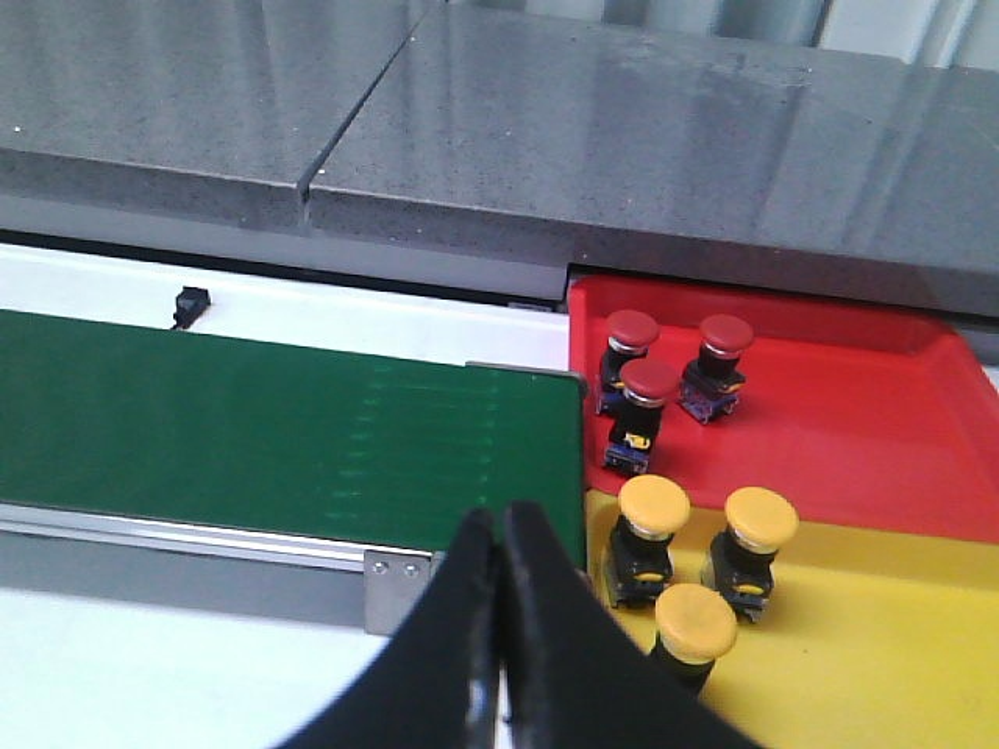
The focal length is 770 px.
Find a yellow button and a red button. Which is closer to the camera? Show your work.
Yellow button: at (695, 620), depth: about 35.5 cm
Red button: at (632, 328), depth: about 53.3 cm
Comparison: 35.5 < 53.3
Answer: yellow button
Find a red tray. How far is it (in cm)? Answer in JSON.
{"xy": [865, 417], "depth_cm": 59.5}
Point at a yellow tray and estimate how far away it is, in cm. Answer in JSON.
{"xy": [871, 651], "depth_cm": 43.5}
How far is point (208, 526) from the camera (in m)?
0.38
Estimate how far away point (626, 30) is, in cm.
106.8
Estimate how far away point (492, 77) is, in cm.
86.7
